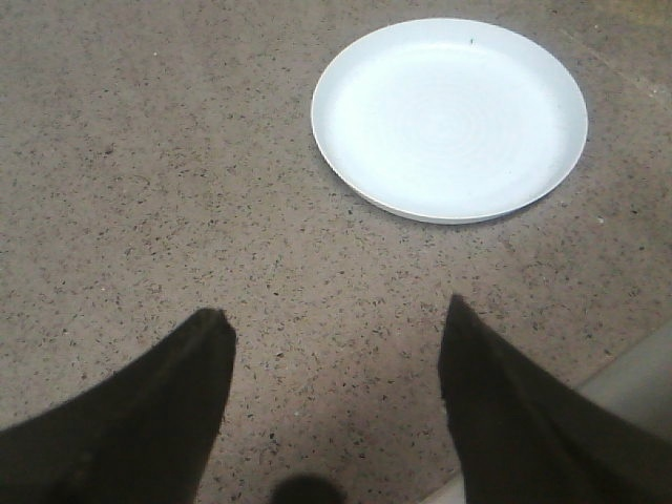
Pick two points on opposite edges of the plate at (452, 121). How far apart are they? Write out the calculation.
Physical span ~ 18.1 cm
Edge pixels: (312, 121), (587, 121)
Span in pixels = 587 - 312 = 275 px
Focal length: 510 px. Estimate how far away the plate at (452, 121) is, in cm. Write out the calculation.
Depth = focal length * physical span / span in pixels = 510 * 18.1 / 275 = 33.6 cm
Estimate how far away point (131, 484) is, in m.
0.075
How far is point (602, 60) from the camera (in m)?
0.395
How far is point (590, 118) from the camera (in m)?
0.365
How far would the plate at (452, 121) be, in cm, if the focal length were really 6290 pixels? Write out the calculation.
Depth = focal length * physical span / span in pixels = 6290 * 18.1 / 275 = 414.0 cm
